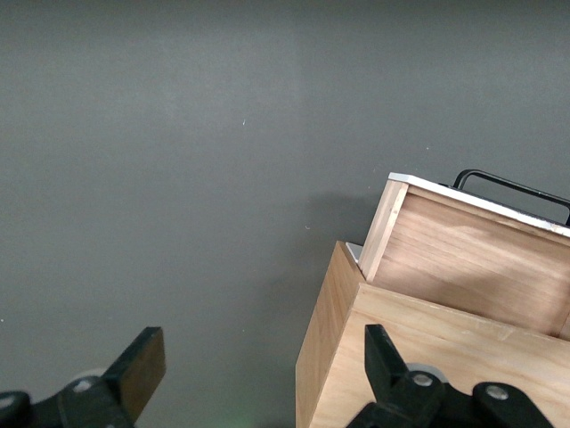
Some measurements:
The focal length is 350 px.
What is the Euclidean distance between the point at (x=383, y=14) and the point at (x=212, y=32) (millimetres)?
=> ~269 mm
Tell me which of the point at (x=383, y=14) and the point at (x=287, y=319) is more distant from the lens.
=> the point at (x=287, y=319)
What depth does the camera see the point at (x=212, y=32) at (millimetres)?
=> ~539 mm
